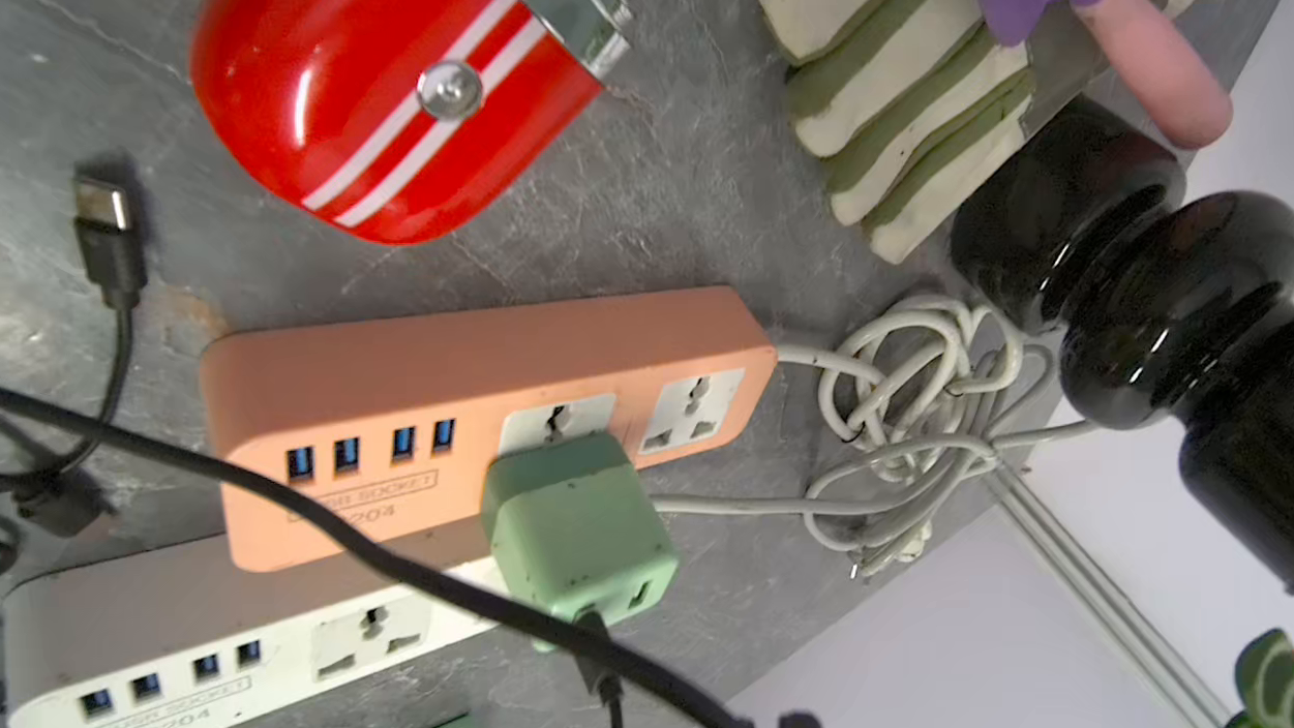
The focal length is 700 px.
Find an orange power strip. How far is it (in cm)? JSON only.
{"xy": [375, 413], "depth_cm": 16.1}
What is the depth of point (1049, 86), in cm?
25.9
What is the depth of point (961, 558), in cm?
81.2
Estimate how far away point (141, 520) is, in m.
0.18
